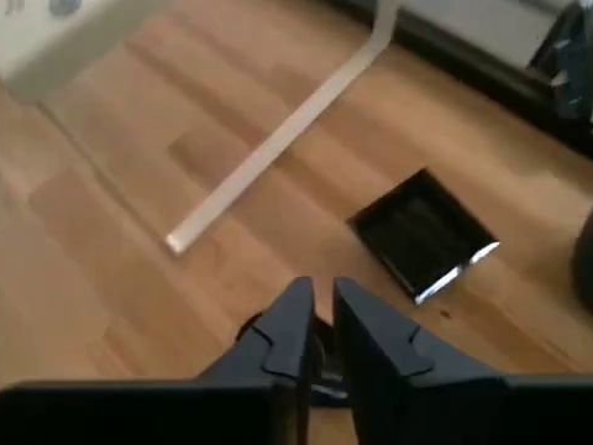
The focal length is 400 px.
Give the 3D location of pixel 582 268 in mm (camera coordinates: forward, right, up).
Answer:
(212, 151, -24)

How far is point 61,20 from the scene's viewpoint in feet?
0.371

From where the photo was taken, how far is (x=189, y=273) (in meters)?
0.245

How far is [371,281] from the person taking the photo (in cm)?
23.7

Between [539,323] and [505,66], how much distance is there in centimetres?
17.1

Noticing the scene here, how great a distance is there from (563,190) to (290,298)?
23.7 cm

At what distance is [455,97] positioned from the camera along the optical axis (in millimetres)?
284

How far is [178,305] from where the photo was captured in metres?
0.238

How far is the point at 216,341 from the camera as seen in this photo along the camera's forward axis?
0.229m

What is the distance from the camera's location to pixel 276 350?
0.065 m

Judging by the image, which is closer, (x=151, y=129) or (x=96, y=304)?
(x=96, y=304)

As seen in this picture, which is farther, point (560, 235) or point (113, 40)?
point (560, 235)

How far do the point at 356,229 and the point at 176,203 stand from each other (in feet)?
0.393

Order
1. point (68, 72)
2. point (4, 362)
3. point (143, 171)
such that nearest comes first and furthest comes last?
point (68, 72)
point (4, 362)
point (143, 171)

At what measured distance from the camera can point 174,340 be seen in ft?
0.754

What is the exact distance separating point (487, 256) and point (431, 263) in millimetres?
37

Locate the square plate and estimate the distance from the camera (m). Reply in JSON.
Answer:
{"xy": [423, 235], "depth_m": 0.236}

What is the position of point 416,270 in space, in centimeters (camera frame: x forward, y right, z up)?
(23.0, 6.9, -2.7)
